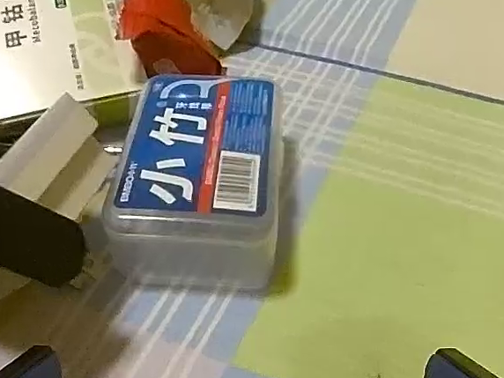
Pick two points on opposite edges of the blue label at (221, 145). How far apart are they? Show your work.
Physical size ≈ 4.8 cm
Opposite edges: (129, 141), (271, 148)
Size in the image = √((271 - 129)² + (148 - 141)²) = 142 px
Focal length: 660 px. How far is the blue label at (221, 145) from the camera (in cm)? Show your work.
Depth = focal length · physical size / size in the image = 660 · 4.8 / 142 = 22.3 cm
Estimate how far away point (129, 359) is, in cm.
19.9
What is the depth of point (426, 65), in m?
0.312
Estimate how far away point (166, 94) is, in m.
0.246
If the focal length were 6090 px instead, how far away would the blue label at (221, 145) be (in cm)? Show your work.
Depth = focal length · physical size / size in the image = 6090 · 4.8 / 142 = 205.9 cm
